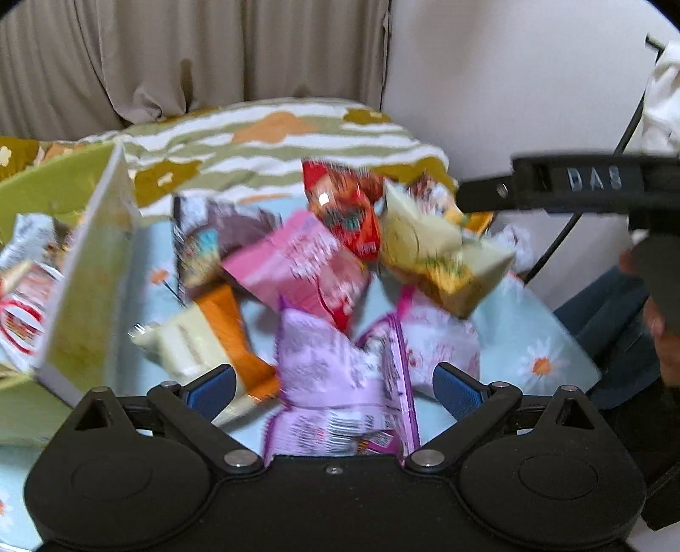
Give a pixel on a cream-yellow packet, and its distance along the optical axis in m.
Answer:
(429,246), 0.232 m

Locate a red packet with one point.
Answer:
[344, 208]

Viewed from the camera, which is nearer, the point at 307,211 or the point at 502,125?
the point at 307,211

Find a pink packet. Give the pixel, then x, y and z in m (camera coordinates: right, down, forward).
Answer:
(297, 263), at (-0.029, -0.025, 0.242)

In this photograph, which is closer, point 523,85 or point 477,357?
point 477,357

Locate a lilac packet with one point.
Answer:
[327, 374]

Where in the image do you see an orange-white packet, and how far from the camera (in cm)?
(212, 335), 21.4 cm

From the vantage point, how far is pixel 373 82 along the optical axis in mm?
1263

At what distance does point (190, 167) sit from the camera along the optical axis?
2.511ft

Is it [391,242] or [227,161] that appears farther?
[227,161]

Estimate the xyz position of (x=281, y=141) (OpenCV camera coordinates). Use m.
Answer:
(-0.167, -0.475, 0.883)

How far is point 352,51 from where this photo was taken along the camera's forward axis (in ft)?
3.77

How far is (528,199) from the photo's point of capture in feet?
0.34

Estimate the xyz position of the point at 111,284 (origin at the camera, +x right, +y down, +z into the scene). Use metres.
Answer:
(-0.208, -0.011, 0.242)

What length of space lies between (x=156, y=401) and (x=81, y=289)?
0.534ft

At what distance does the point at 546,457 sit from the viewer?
2.02 inches

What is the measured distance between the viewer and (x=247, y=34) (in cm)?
97.5

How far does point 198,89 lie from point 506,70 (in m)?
1.17

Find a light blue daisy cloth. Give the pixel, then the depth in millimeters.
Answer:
(527, 335), 265 millimeters

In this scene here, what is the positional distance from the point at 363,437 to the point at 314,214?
222 mm

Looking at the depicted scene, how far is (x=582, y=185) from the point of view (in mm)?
85

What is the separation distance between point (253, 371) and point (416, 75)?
1.34 meters

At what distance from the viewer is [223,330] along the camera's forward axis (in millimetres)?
219
